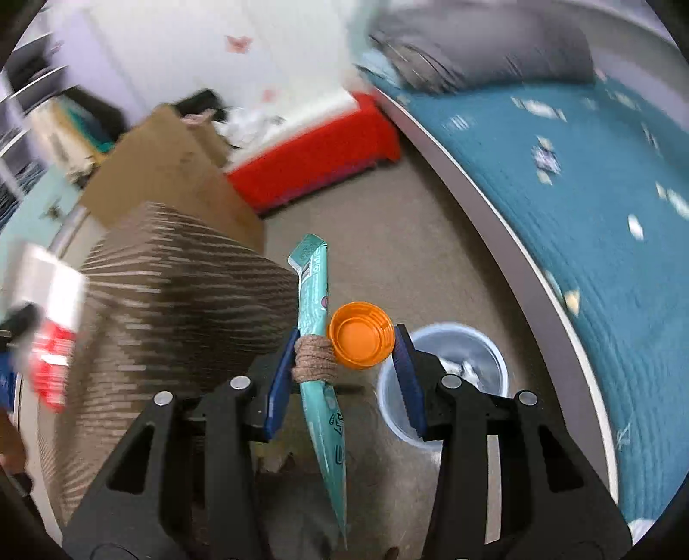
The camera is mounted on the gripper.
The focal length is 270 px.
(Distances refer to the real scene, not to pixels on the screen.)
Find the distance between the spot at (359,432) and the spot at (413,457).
Around 6.6 in.
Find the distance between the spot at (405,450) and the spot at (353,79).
Around 61.1 in.
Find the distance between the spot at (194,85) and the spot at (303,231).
Around 38.9 in.
